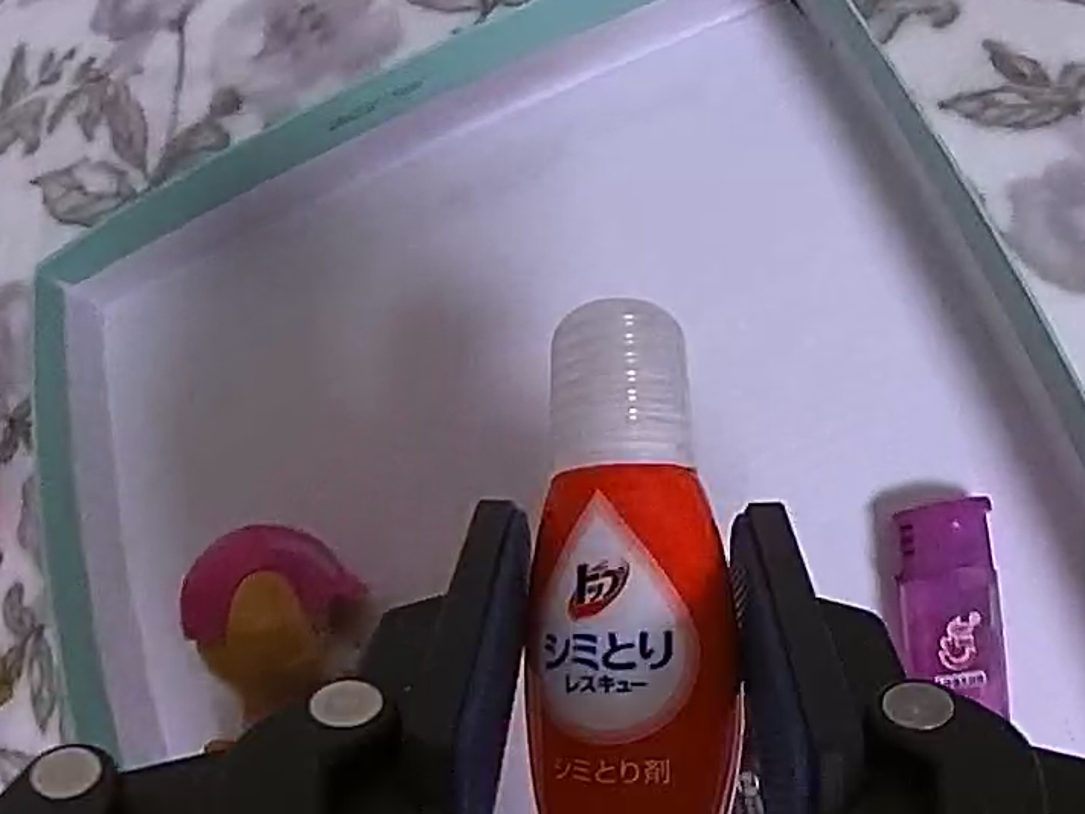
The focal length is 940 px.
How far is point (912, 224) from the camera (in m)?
0.21
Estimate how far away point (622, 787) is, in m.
0.10
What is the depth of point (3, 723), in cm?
21.2
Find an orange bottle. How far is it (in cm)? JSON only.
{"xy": [631, 628], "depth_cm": 10.3}
